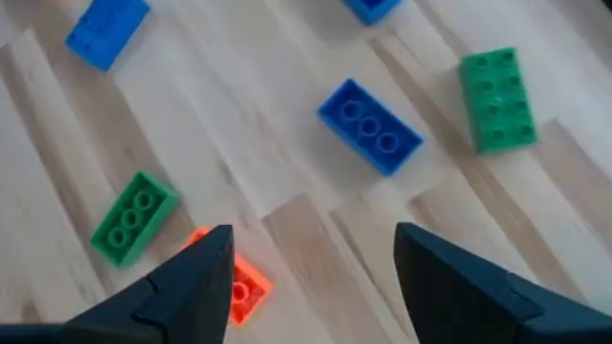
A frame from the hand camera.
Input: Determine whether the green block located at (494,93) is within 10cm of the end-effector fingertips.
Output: no
